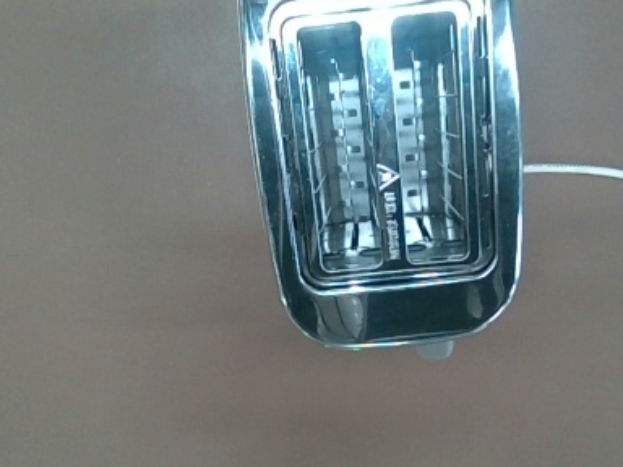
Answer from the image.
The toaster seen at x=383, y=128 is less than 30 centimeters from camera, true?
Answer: no
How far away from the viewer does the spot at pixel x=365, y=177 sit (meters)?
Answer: It's 0.398 meters away.
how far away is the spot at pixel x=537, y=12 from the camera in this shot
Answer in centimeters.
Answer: Estimated at 51.4 centimeters.
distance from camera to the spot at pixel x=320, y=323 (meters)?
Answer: About 0.385 meters.
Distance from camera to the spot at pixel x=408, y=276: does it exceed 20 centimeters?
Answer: yes
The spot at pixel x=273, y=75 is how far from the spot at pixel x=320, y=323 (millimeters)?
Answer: About 148 millimeters.
